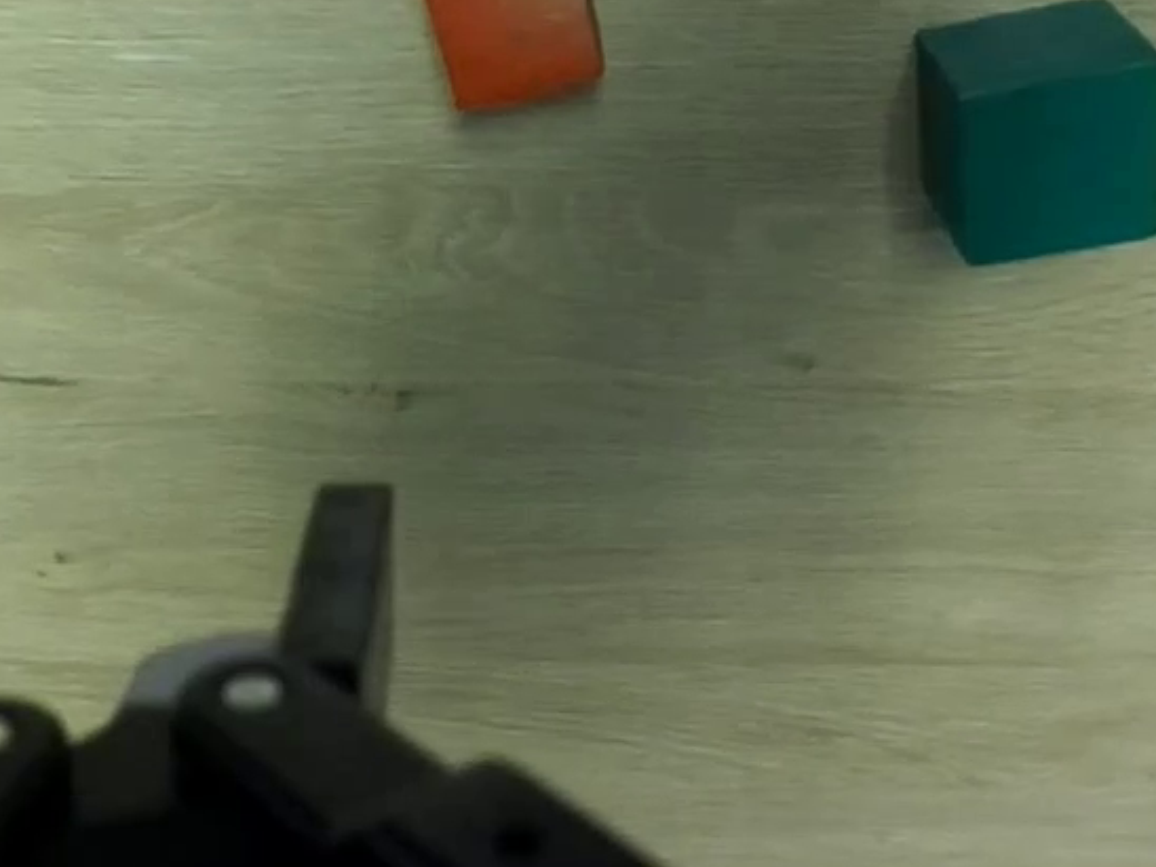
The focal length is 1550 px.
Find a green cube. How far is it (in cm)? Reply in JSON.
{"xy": [1038, 83], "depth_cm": 37.4}
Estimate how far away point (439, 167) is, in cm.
43.8
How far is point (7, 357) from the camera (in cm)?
47.4
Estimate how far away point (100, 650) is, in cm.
53.5
